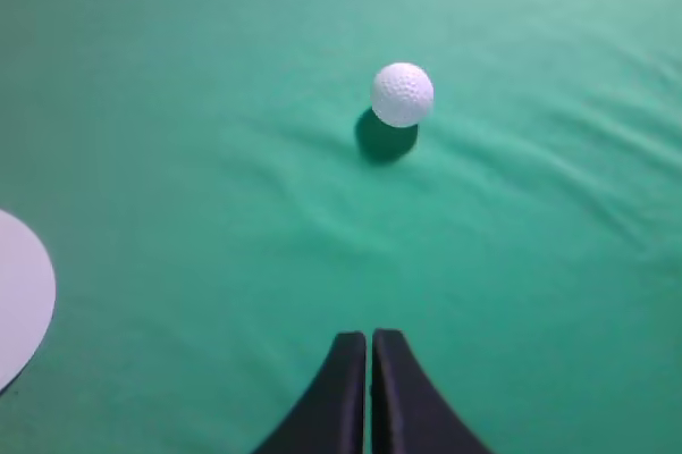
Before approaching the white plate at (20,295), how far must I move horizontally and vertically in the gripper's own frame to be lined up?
left: 0.184 metres / down: 0.067 metres

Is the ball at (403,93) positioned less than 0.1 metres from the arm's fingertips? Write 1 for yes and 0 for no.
0

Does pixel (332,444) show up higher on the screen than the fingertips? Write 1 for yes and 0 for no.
0

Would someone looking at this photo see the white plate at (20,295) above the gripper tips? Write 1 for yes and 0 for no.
1

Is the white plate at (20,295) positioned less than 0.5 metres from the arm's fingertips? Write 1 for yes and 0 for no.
1

